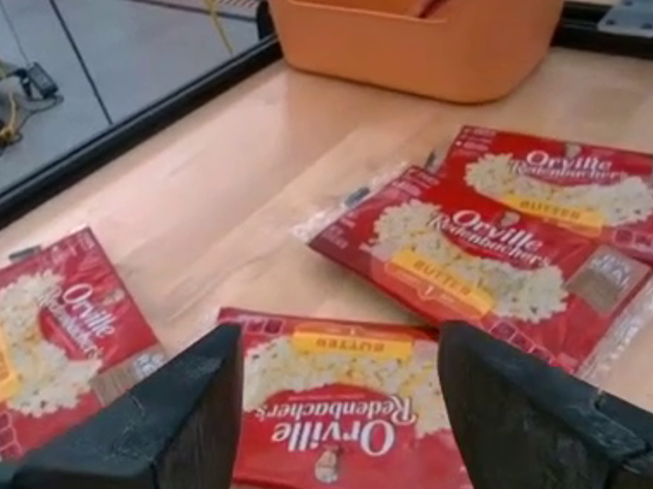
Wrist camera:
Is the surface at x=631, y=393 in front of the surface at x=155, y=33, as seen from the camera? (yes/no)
yes
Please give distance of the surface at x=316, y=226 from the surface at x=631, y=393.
roughly 20.9 centimetres
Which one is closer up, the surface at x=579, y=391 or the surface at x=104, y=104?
the surface at x=579, y=391
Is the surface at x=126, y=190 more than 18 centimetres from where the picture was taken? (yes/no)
yes
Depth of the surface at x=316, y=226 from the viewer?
roughly 38.8 centimetres
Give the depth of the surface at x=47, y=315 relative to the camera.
roughly 32.1 centimetres
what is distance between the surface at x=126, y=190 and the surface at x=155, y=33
roughly 309.5 centimetres
